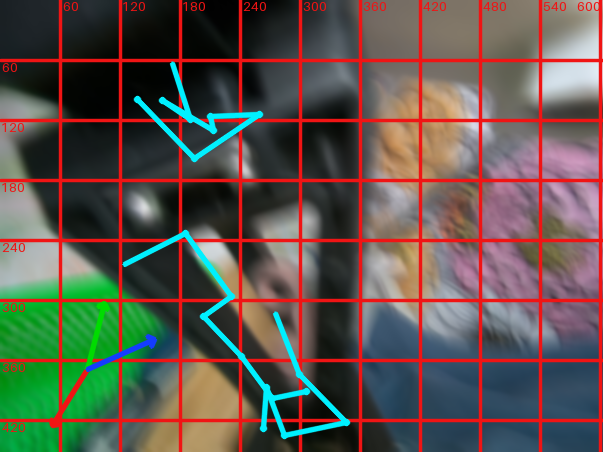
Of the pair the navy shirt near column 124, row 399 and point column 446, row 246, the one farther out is point column 446, row 246.
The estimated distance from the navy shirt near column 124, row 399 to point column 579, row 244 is 636 millimeters.
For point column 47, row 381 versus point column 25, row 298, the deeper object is point column 47, row 381.
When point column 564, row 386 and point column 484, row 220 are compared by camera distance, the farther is point column 484, row 220.
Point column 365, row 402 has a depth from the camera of 73 millimeters.
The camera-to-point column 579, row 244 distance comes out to 388 millimeters.
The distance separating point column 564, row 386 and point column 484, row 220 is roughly 331 millimeters.
